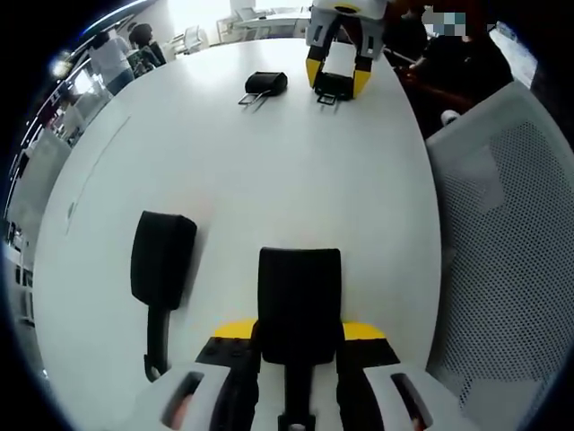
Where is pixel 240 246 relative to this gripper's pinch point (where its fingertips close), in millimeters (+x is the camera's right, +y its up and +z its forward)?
(-46, 45, 27)

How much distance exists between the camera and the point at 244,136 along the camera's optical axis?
0.599 feet

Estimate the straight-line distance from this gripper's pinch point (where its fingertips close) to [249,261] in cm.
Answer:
5.6

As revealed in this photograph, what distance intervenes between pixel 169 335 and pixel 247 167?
0.168m

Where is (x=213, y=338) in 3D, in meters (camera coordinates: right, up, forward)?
(-0.040, -0.053, 0.076)

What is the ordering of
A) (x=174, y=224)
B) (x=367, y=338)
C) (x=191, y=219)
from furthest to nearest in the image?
(x=191, y=219)
(x=174, y=224)
(x=367, y=338)

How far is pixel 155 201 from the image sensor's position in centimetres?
15.8

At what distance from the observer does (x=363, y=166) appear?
0.168 meters

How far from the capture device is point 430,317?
0.391 ft

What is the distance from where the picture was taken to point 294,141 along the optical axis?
17.9 centimetres

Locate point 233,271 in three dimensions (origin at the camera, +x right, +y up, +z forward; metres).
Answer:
(-0.047, -0.032, 0.136)

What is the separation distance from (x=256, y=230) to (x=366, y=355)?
115 millimetres

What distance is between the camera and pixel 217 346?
0.070 m

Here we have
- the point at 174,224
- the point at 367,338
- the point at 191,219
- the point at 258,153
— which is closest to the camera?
the point at 367,338

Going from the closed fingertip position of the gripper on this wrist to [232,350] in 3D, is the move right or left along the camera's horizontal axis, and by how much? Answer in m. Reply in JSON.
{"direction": "left", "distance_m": 0.031}

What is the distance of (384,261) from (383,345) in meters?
0.080

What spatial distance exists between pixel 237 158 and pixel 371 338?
182 mm

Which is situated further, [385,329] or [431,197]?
[431,197]

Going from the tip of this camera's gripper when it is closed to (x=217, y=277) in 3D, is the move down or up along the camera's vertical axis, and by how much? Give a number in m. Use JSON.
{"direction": "up", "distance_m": 0.021}

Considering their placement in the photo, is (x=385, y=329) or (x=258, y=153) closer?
(x=385, y=329)

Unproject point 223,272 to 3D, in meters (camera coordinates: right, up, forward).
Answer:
(-0.055, -0.033, 0.135)

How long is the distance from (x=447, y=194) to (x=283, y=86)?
0.826 feet

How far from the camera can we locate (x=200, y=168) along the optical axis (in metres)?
0.169

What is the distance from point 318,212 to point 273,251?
60 mm

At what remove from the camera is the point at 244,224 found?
148mm

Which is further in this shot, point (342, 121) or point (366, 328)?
point (342, 121)

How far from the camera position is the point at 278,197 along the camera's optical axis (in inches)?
6.16
